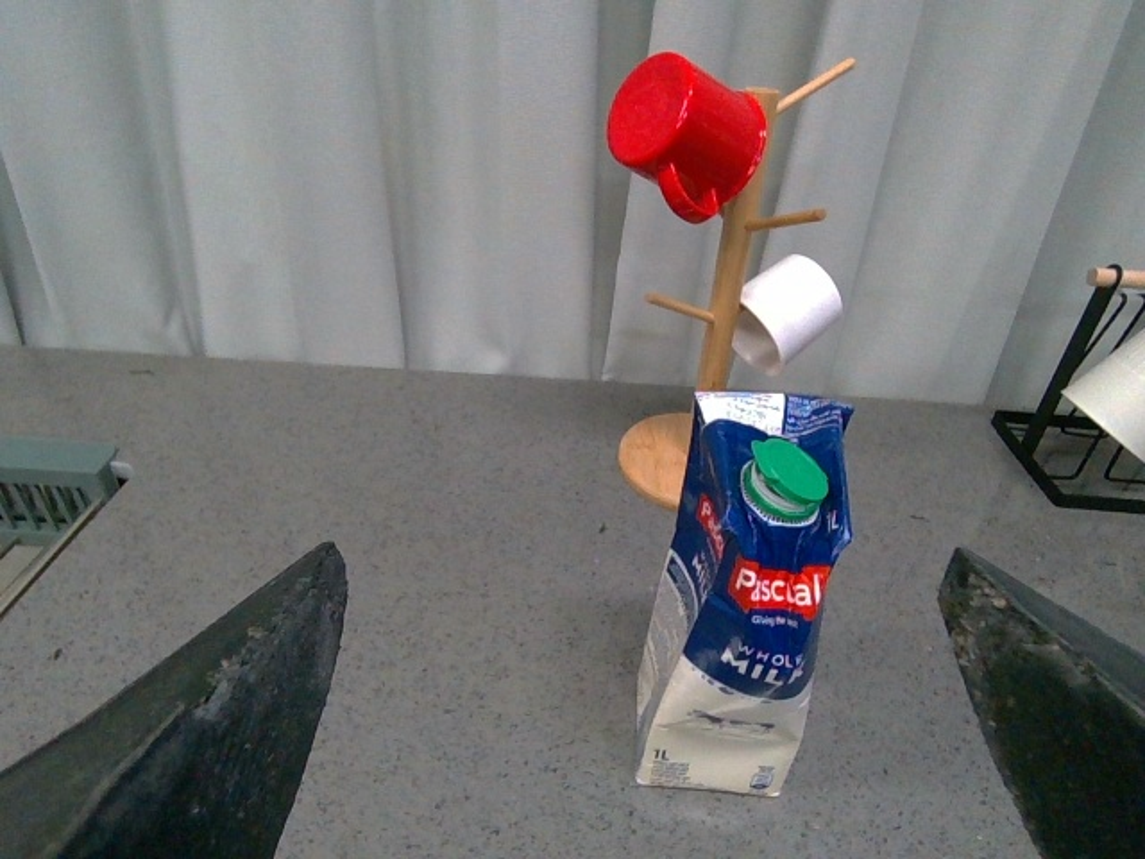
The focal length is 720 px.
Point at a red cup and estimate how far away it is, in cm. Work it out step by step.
Position in the image: (689, 133)
Opposite edges: (629, 78), (745, 183)
Size in the image = sqrt((745 - 629)**2 + (183 - 78)**2) = 156 px
Physical size ~ 9.2 cm
Depth = focal length * physical size / size in the image = 720 * 9.2 / 156 = 42.5 cm
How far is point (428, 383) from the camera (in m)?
0.69
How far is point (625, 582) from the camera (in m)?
0.48
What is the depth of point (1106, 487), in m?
0.60
